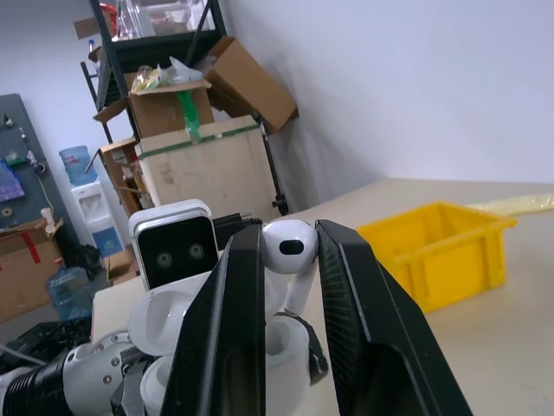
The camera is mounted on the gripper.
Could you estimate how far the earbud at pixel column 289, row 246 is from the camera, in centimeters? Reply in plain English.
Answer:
Measured from the camera, the earbud at pixel column 289, row 246 is 9.6 cm away.
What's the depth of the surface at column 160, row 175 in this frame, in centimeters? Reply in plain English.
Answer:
The z-distance from the camera to the surface at column 160, row 175 is 100.8 cm.
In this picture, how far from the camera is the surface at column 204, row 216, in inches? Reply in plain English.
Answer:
Seen from the camera, the surface at column 204, row 216 lies at a depth of 7.8 in.
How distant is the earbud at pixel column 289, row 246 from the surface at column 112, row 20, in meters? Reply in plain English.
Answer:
The surface at column 112, row 20 and the earbud at pixel column 289, row 246 are 1.517 m apart.
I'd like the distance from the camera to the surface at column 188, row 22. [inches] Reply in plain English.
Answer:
The surface at column 188, row 22 lies at roughly 51.1 in from the camera.
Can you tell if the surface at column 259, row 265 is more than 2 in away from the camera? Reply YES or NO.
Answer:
YES
